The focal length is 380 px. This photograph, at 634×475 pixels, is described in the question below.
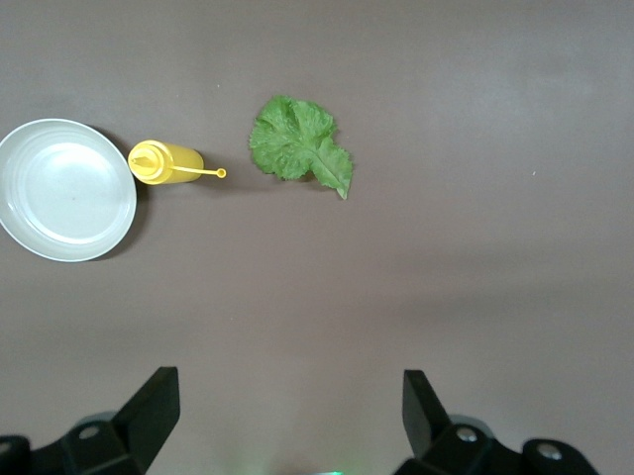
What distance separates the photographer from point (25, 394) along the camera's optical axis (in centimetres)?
60.6

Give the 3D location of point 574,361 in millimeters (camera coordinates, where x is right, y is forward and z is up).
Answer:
(426, 634, -205)

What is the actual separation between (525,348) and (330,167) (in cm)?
43.7

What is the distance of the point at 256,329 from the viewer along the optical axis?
602 millimetres

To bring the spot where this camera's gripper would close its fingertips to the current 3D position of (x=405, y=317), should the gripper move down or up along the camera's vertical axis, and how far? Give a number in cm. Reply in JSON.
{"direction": "down", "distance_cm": 6.4}

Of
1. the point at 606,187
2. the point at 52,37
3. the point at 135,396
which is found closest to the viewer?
the point at 135,396

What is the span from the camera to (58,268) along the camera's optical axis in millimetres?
572

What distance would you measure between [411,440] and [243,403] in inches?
21.71

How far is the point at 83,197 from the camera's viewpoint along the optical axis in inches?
21.54

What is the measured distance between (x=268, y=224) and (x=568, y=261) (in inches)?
18.64

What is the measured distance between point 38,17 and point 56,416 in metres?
0.596

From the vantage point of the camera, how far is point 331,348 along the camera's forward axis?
2.010ft

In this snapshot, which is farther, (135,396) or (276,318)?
(276,318)

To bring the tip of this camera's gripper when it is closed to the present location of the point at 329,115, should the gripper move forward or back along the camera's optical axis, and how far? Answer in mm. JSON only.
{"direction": "forward", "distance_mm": 367}

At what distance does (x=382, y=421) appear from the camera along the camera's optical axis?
2.102 feet

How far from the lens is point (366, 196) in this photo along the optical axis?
1.872 feet

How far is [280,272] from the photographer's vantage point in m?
0.587

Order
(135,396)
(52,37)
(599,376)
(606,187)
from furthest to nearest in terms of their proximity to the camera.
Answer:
(599,376), (606,187), (52,37), (135,396)

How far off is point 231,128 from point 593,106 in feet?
1.745

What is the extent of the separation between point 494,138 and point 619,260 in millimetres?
290

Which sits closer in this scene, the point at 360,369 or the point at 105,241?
the point at 105,241

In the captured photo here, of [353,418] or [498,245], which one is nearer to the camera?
[498,245]

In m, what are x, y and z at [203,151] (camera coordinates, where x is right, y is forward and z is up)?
(-0.166, 0.549, 0.125)

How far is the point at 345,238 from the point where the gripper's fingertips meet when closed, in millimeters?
424

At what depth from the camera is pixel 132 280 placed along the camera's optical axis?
0.580 metres

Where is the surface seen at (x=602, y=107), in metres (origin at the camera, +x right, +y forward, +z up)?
(0.419, 0.560, 0.195)

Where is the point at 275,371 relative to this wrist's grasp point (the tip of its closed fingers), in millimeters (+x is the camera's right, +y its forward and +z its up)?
(-59, 452, -154)
